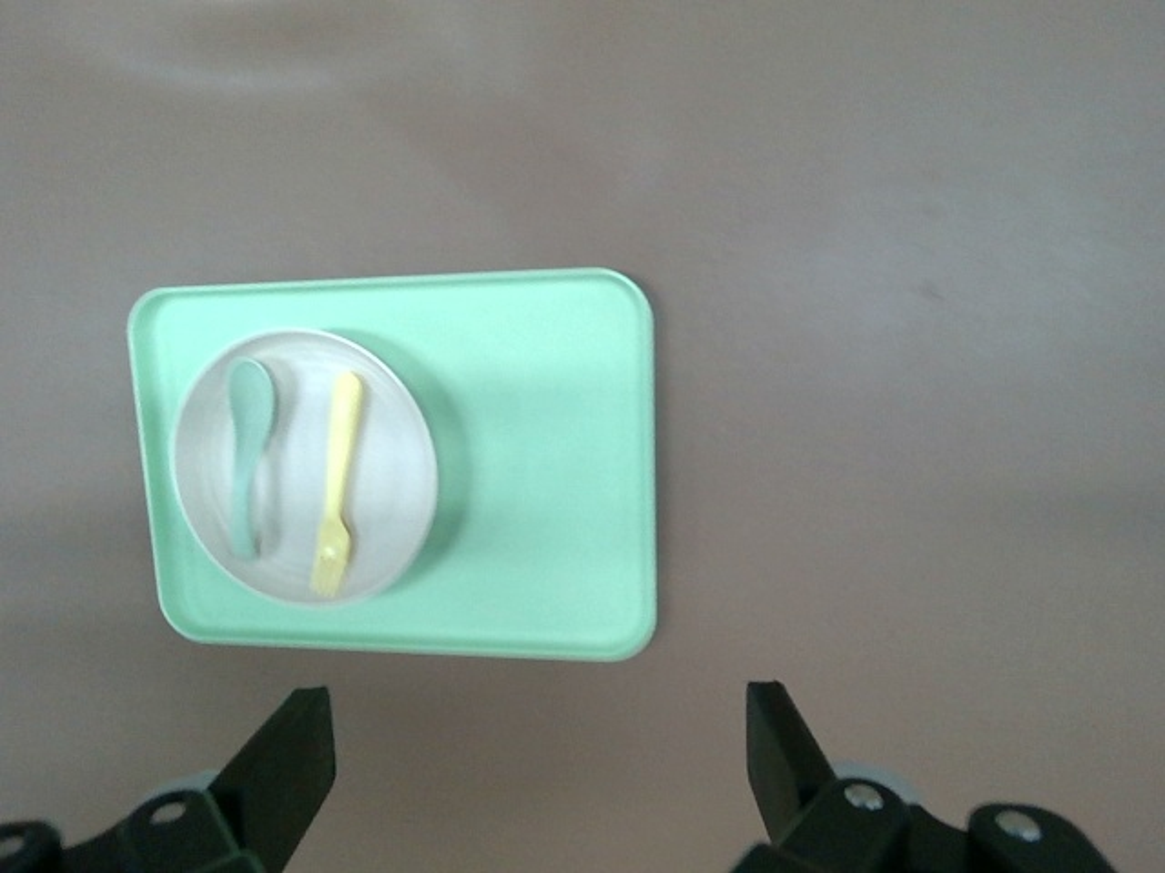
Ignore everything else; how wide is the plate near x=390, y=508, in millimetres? 195 mm
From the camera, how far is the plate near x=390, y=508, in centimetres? 50.1 cm
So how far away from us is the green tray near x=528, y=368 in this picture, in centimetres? 47.6 cm
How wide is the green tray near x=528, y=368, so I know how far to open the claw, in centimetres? 26.8 cm
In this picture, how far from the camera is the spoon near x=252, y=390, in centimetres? 49.6 cm
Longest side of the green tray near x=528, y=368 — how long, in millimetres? 378 mm
